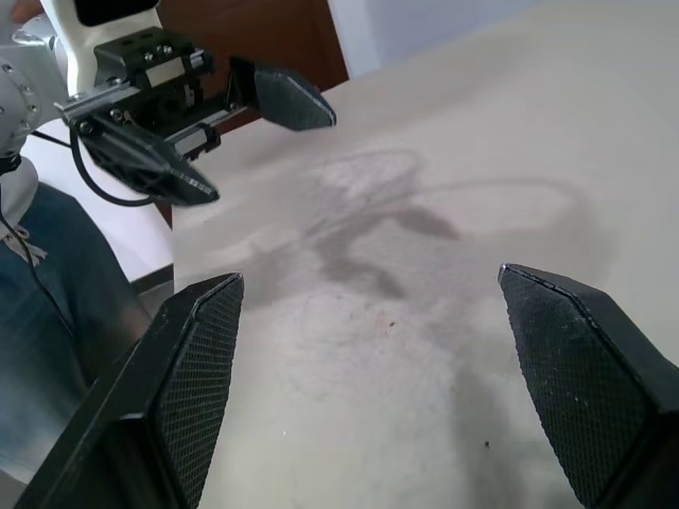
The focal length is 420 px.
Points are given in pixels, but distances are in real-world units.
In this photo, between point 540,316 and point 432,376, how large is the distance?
0.162 m

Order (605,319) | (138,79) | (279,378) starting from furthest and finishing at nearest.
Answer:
(279,378) → (138,79) → (605,319)

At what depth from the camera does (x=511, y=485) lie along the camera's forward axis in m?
0.183

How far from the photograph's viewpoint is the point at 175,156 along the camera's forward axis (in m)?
0.171

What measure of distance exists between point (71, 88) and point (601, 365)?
0.782 feet

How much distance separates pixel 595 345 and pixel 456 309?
205 mm

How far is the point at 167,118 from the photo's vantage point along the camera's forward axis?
21.1 centimetres

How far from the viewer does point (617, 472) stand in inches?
2.46

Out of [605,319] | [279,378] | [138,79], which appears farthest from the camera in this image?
[279,378]

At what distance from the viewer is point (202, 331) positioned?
75 millimetres

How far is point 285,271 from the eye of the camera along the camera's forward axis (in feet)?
1.169

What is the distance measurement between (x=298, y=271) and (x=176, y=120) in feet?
0.551

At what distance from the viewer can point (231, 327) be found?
9.4 centimetres

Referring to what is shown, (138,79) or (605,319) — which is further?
(138,79)

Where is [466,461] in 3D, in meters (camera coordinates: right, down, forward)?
(0.062, 0.097, 0.196)

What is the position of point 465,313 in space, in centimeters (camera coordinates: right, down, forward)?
(8.2, 3.6, 26.4)

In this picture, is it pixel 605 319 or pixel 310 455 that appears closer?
pixel 605 319

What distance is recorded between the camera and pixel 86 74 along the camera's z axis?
198mm

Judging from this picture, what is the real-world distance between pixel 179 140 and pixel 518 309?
0.582 ft

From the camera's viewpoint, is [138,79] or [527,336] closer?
[527,336]

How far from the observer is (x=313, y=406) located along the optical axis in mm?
246

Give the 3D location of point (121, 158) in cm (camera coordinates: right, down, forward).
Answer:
(-9.2, -4.2, 17.8)

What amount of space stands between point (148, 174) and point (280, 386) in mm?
154
